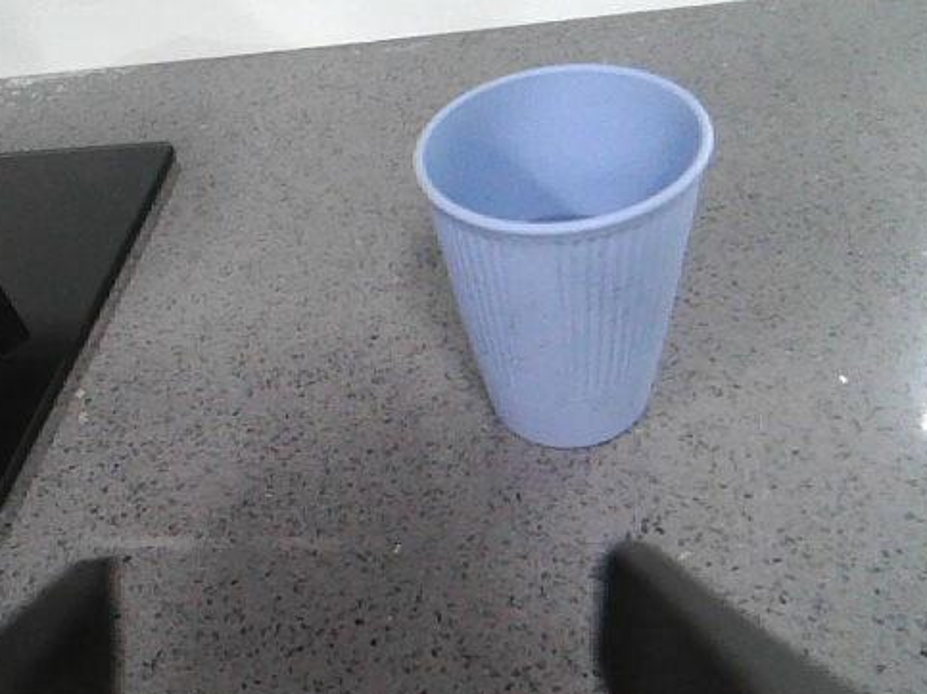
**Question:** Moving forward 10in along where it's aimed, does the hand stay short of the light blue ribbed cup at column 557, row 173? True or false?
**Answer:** False.

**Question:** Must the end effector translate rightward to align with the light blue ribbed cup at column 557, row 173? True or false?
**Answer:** True.

